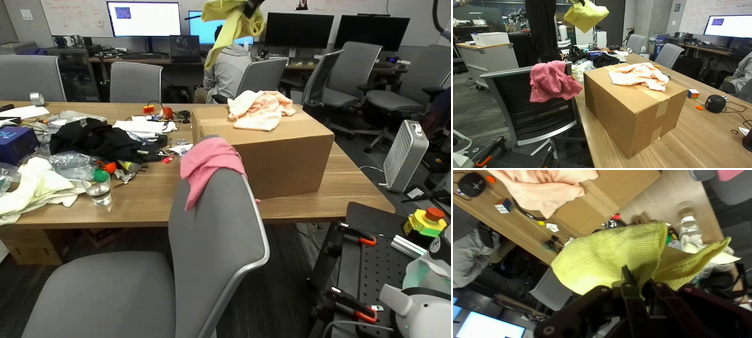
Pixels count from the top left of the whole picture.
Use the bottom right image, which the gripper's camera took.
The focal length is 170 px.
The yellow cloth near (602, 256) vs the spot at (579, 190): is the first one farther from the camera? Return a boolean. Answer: false
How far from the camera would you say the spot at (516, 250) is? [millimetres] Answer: approx. 2460 mm
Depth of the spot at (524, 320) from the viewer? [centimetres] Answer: approx. 294.5 cm
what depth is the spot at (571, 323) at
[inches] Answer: approx. 3.5 in
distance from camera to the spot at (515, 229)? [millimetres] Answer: approx. 1158 mm
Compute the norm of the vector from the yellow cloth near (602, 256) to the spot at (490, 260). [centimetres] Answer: approx. 208.2 cm
